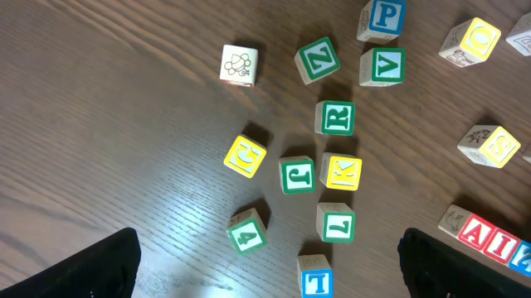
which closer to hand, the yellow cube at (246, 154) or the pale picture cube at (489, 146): The yellow cube
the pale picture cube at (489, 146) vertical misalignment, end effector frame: 3.5 cm down
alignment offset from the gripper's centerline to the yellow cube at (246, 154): 1.9 cm left, 4.0 cm down
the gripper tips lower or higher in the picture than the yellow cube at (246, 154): Lower
